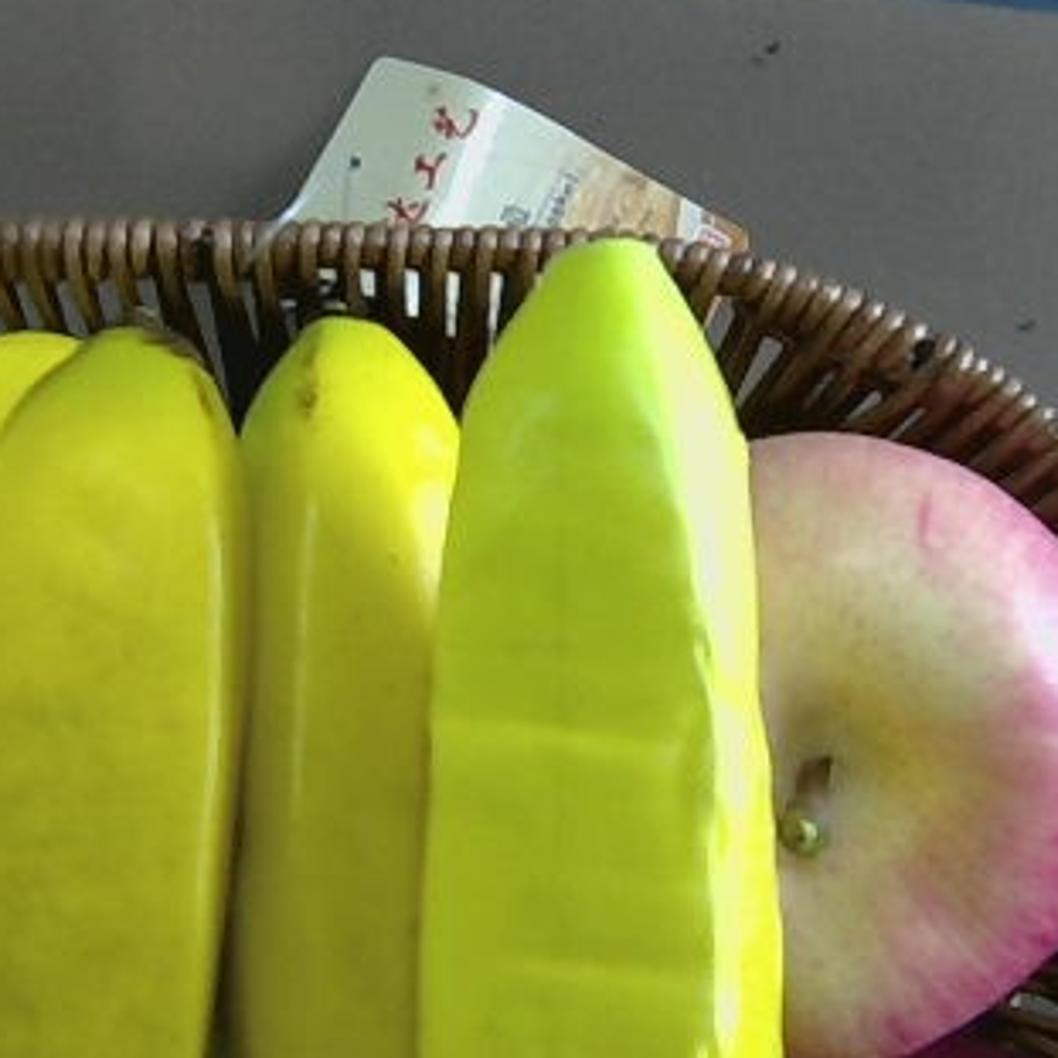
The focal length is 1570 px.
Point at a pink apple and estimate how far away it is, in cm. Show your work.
Pixel: (944, 668)
Edge pixels: (932, 458), (971, 1018)
Apparent span = √((971 - 932)² + (1018 - 458)²) = 561 px
Actual span ≈ 7.0 cm
Distance = focal length · actual span / apparent span = 1570 · 7.0 / 561 = 19.6 cm
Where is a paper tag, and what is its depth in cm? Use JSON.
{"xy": [430, 147], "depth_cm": 26.6}
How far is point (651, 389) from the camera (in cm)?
16.6
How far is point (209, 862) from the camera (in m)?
0.169
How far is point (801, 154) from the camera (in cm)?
27.2
